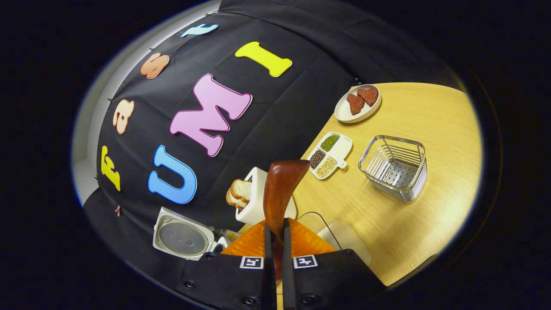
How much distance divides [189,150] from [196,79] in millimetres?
399

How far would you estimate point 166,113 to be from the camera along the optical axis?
1.616 feet

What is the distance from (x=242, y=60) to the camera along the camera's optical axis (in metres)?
0.485

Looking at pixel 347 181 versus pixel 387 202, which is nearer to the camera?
pixel 387 202

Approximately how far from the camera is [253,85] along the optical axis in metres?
0.536

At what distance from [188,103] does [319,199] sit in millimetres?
694

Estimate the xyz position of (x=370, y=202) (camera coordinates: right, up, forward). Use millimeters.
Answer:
(186, -99, 213)

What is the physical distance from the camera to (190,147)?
0.571 m

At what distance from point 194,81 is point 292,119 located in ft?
1.738

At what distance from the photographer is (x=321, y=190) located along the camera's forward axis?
1.196 feet

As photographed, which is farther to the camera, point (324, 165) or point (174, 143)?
point (174, 143)

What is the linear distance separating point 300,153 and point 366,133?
1.266ft

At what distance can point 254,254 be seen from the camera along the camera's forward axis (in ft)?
0.229

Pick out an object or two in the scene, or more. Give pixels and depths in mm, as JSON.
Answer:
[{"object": "dark brown wooden spoon", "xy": [278, 189], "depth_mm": 95}, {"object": "chopstick holder", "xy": [393, 166], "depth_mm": 200}]

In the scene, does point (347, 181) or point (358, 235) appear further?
point (347, 181)

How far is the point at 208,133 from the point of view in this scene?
0.570m

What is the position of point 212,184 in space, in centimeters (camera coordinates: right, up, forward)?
(-32.6, -15.4, 64.4)

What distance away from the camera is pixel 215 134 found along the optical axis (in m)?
0.577
